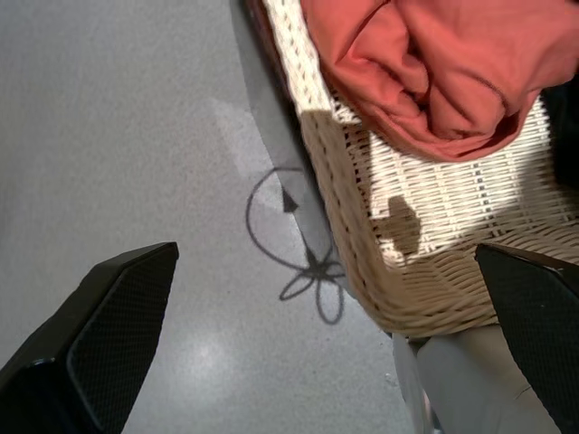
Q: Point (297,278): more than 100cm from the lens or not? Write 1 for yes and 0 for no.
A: 0
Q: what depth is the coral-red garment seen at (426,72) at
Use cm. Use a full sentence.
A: In this image, the depth of the coral-red garment seen at (426,72) is roughly 17.6cm.
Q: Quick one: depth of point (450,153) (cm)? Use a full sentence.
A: In camera coordinates, point (450,153) has a depth of 20.5cm.
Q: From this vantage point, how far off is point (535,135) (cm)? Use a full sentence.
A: The distance from the camera to point (535,135) is 23.1cm.
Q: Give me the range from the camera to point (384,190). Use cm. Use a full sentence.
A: From the lens, point (384,190) is about 23.1cm away.
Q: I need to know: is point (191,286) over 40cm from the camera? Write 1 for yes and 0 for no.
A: 1
